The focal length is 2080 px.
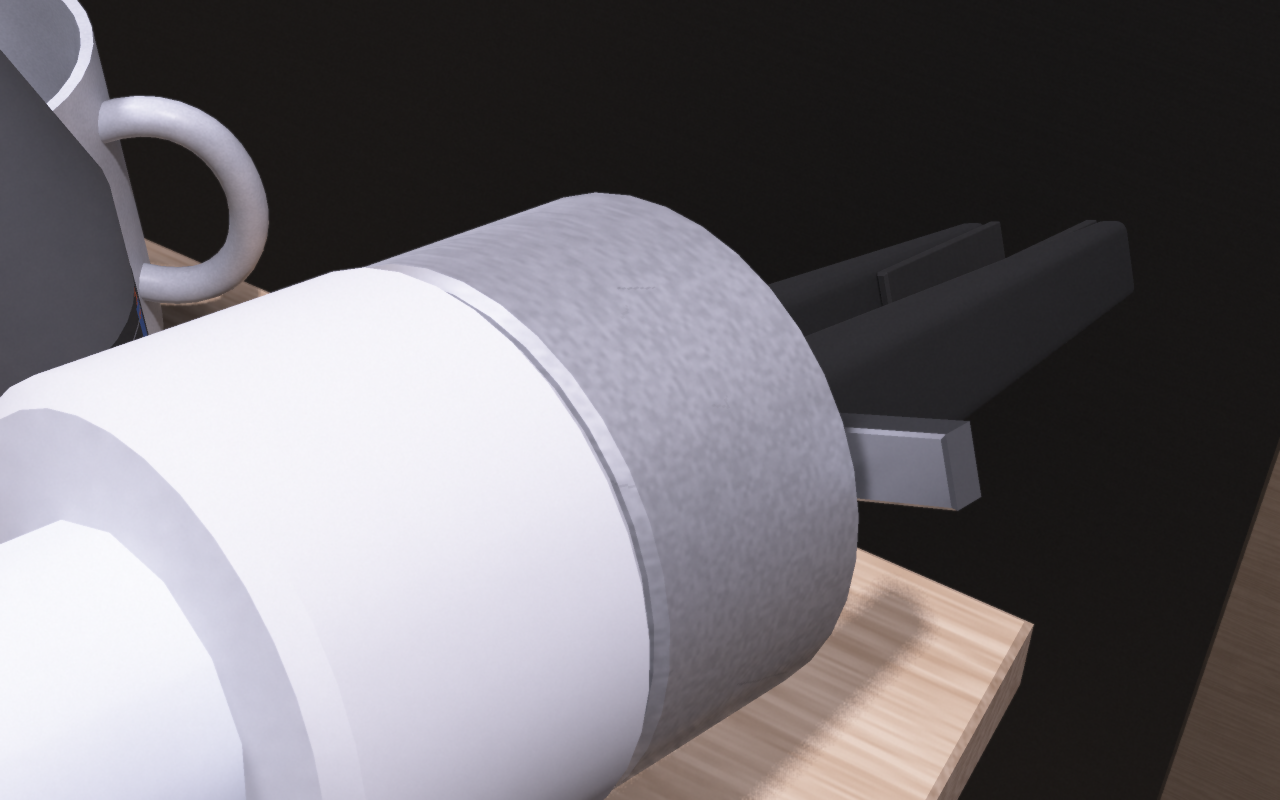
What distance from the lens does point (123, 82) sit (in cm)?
117.9

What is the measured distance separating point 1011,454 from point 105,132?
0.587 meters

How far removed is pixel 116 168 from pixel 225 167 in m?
0.030

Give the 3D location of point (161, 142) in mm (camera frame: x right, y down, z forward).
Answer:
(-276, -148, 1199)

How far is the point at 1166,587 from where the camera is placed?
3.308 ft

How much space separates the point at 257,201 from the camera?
1.738ft

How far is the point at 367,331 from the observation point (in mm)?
230

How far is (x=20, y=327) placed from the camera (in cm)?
39.2

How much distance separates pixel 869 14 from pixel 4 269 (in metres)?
0.544

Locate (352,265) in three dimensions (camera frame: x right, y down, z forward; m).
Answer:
(-0.163, -0.076, 1.183)

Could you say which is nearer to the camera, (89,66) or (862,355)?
(862,355)

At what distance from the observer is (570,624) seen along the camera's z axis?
0.225m

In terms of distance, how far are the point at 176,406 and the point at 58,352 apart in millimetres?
201

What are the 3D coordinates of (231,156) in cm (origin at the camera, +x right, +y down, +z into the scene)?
(-10.2, -6.1, 51.8)

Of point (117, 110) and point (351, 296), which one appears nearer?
point (351, 296)

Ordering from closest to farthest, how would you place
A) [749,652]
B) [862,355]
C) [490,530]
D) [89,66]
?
[490,530] → [749,652] → [862,355] → [89,66]

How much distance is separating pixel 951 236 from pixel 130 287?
17.1cm

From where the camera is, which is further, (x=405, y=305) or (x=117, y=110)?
(x=117, y=110)

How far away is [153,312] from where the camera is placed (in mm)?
566

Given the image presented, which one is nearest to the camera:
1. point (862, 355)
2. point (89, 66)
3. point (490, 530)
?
point (490, 530)

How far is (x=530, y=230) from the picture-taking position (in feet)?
0.852

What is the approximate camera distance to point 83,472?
219 millimetres

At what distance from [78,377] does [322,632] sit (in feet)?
0.134
